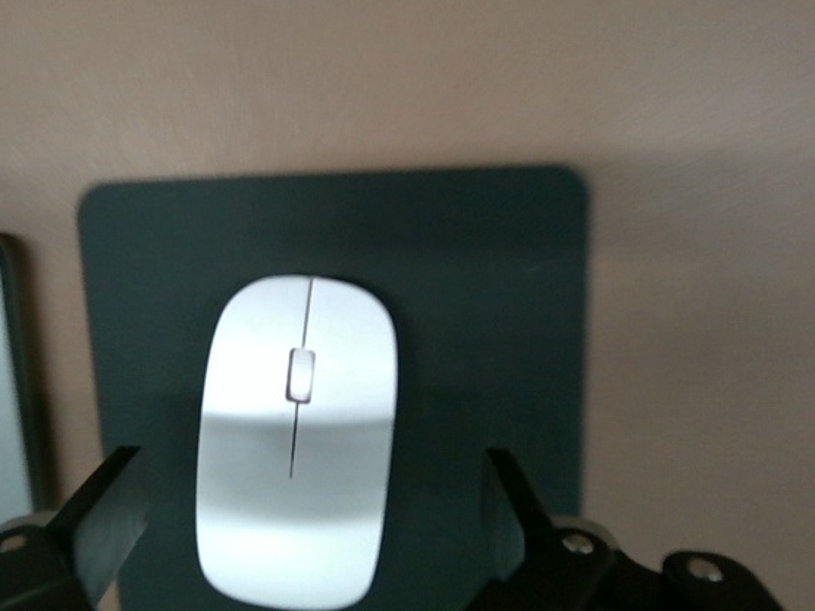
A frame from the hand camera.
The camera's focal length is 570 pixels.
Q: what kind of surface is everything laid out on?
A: a plain tan-brown surface
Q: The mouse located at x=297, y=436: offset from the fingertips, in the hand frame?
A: 6 mm to the left; 8 mm up; 11 mm forward.
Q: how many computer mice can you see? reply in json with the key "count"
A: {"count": 1}
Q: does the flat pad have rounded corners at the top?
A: yes, it does
